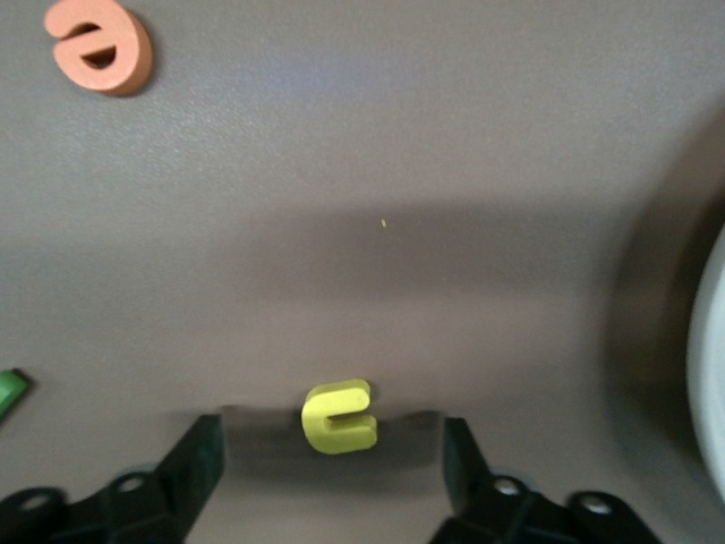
**Please tell me the depth of the surface at (16,145) as seen from the camera. Measure in centimeters. A rough figure will do. Tell me briefly.**
The camera is 14 centimeters from the surface at (16,145).

**From where this photo was taken, how far away is the surface at (693,337)? Measure in centimeters. A rough figure will do. Tell me briefly.**
It's about 13 centimeters away.

**How far do you reckon the surface at (222,303) is from the surface at (674,337)? Measure in centimeters. A rough figure will do. Tell me briefly.**
My estimate is 15 centimeters.

**What is the direct line distance between the surface at (693,337) and the surface at (611,393)? Measure in centimeters. A rough figure will do. Tell me briefly.**
They're about 4 centimeters apart.

**Estimate depth: the surface at (145,26). Measure in centimeters. A rough figure will do. Tell me briefly.**
The camera is 13 centimeters from the surface at (145,26).

